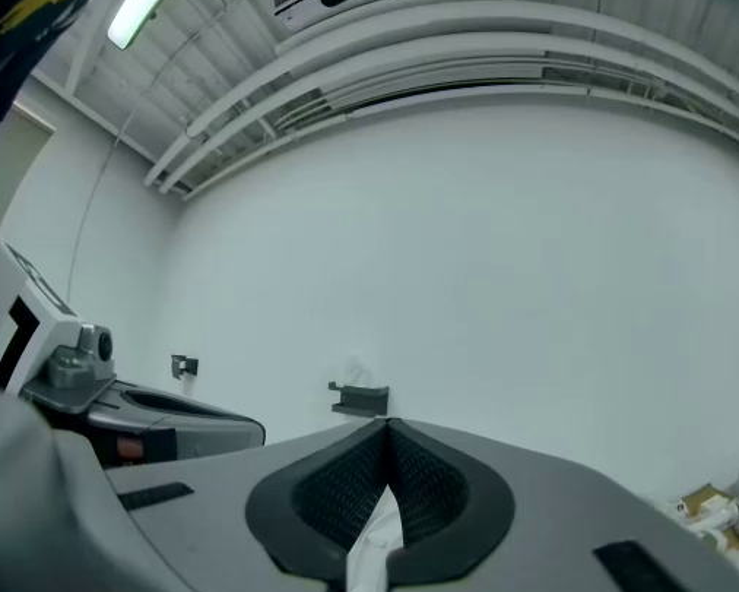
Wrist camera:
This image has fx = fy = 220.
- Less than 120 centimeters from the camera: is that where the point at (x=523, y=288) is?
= Yes
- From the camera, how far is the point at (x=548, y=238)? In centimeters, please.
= 57.6
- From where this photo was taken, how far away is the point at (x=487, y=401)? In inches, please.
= 20.6
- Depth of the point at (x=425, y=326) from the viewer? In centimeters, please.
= 65.4
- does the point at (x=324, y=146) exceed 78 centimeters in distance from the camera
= Yes
